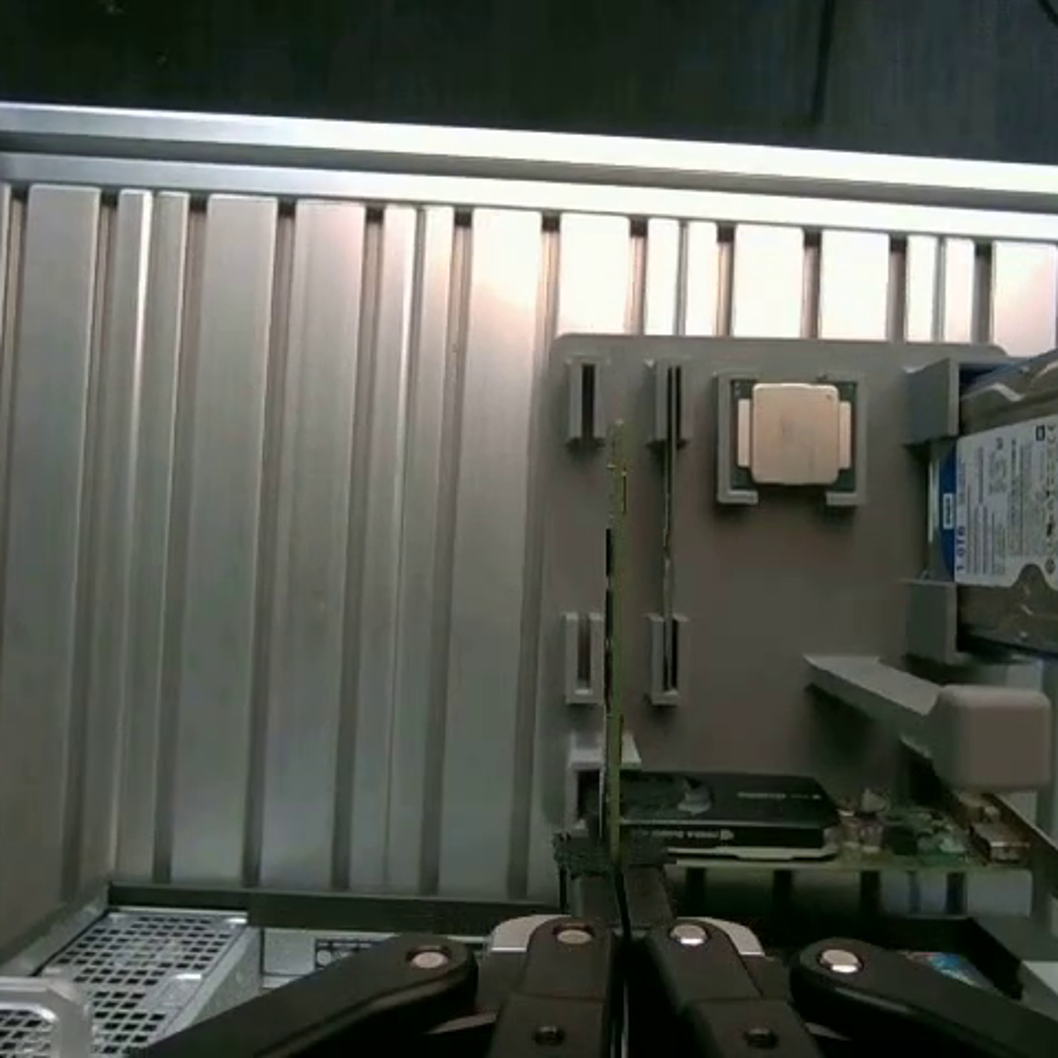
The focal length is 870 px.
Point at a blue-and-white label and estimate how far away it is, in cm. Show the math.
Location: (1015, 483)
Edges: (1015, 424), (1015, 583)
Span in the image = 583 - 424 = 159 px
True span ≈ 5.7 cm
Distance = focal length × true span / span in the image = 870 × 5.7 / 159 = 31.2 cm
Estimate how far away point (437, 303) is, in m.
0.390
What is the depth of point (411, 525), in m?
0.387
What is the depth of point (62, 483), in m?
0.383
